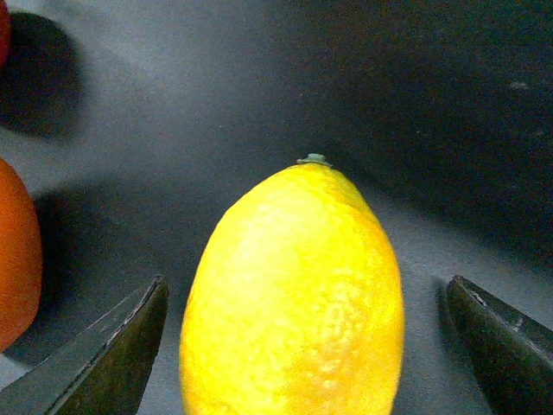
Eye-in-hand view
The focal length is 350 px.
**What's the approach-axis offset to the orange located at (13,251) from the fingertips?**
Still 1.2 cm.

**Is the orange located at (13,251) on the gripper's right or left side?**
Left for the orange located at (13,251).

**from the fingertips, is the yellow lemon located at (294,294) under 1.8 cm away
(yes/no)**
no

